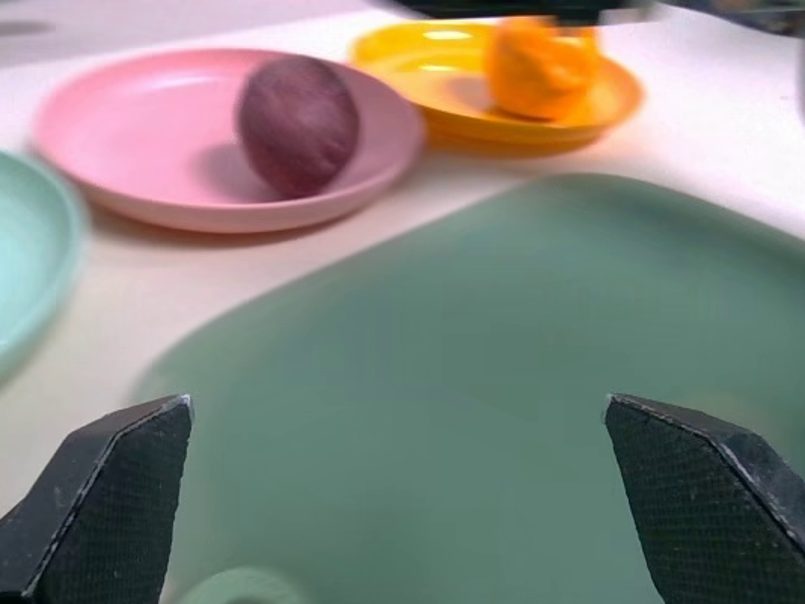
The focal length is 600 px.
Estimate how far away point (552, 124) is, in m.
0.340
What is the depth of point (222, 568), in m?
0.152
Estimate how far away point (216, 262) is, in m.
0.255
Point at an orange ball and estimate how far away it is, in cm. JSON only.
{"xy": [541, 64], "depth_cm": 35.4}
